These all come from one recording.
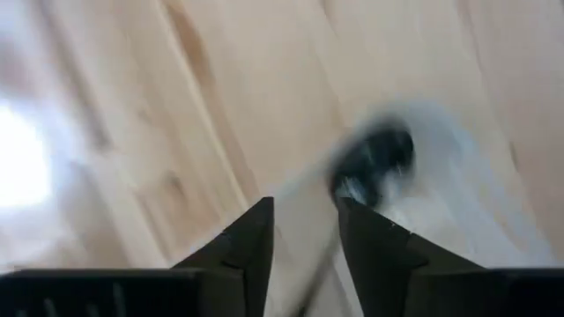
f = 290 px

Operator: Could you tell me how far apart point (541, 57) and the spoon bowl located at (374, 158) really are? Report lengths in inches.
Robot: 4.4 in
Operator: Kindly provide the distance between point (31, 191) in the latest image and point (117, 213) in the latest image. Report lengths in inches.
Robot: 3.5 in
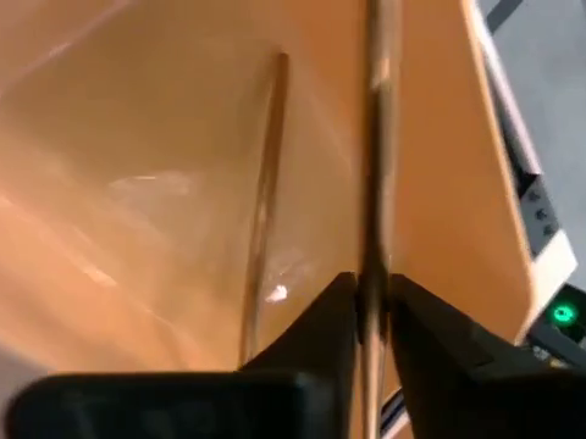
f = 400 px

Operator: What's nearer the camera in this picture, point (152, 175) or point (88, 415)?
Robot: point (88, 415)
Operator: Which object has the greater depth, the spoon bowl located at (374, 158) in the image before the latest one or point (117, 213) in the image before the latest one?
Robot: point (117, 213) in the image before the latest one
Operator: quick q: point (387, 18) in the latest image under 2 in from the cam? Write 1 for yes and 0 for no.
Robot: 0
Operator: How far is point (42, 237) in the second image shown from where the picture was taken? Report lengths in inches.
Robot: 5.9 in
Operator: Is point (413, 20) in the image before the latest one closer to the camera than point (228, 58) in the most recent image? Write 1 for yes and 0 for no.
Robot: 0
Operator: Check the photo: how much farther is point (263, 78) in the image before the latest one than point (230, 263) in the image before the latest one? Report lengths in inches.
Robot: 5.6 in
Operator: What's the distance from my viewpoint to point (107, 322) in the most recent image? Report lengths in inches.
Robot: 6.8 in
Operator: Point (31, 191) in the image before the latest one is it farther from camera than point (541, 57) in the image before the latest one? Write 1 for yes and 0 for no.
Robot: 1
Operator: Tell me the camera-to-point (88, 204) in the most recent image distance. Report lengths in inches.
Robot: 6.0 in
